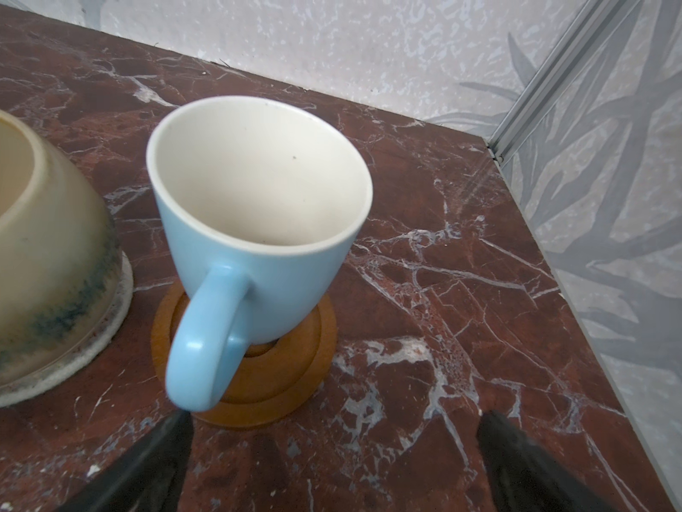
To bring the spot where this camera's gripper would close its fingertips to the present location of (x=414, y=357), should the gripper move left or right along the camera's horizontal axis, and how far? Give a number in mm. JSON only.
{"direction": "right", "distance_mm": 57}

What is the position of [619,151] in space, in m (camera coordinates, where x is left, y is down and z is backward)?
(-0.314, -0.110, -0.338)

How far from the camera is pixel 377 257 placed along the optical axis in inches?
9.94

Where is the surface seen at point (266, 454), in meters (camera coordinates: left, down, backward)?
(0.040, 0.099, -0.151)

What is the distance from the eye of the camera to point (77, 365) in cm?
14.3

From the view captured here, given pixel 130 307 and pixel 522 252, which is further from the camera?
pixel 522 252

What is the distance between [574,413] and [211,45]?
0.54 metres

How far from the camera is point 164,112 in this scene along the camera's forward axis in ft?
0.93

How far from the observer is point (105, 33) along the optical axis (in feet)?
1.21

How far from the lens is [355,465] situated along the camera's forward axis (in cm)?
16.0

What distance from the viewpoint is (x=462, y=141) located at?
0.42m

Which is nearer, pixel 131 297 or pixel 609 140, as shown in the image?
pixel 131 297

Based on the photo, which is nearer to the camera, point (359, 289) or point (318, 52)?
point (359, 289)

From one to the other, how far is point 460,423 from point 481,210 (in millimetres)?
226

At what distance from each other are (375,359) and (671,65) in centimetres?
41.1

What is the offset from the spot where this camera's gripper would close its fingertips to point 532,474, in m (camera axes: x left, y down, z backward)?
(-0.050, -0.002, 0.023)

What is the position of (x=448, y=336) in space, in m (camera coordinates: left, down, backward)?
(-0.083, 0.059, -0.227)

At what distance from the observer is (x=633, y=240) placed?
1.027 feet

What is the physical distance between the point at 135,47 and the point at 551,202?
56.4cm

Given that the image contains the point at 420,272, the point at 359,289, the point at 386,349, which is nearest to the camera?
the point at 386,349

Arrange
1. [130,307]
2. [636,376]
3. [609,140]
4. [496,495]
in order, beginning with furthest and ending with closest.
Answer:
[609,140], [636,376], [130,307], [496,495]

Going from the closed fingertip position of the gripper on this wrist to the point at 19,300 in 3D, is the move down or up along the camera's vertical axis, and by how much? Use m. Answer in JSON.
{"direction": "up", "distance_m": 0.037}

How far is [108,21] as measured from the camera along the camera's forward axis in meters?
0.36

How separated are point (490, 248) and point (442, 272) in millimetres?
77

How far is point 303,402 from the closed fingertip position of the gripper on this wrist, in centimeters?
8.4

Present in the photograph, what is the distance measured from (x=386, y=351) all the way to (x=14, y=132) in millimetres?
216

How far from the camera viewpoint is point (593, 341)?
1.091 feet
